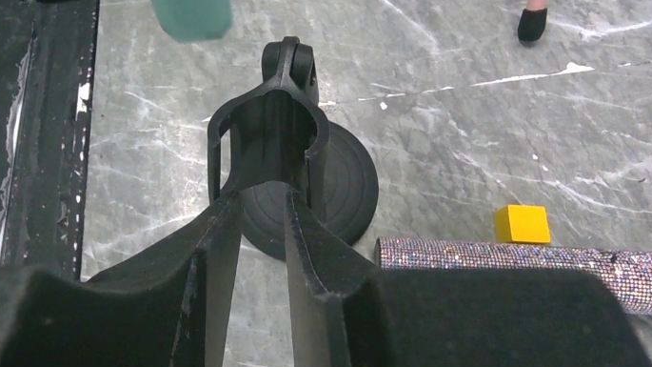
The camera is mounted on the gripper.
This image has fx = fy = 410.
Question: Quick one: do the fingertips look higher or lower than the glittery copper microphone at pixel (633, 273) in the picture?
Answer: higher

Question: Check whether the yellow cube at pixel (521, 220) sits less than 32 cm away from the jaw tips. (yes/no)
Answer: yes

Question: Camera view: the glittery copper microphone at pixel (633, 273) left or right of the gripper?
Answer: right

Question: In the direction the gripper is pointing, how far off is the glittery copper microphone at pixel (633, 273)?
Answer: 0.8 in

